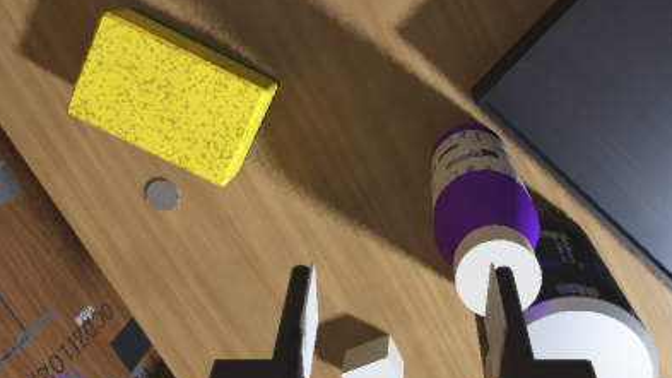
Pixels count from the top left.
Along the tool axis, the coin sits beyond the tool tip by 0.177 m.
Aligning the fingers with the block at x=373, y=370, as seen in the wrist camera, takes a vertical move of 0.178 m down.
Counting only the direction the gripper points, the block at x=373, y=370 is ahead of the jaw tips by 0.127 m.
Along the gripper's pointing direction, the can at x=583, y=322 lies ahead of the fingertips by 0.059 m.
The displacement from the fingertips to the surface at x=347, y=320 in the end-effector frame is 0.033 m to the left, 0.167 m down and 0.155 m forward.
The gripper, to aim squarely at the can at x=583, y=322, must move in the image down.
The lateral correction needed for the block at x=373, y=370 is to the left.
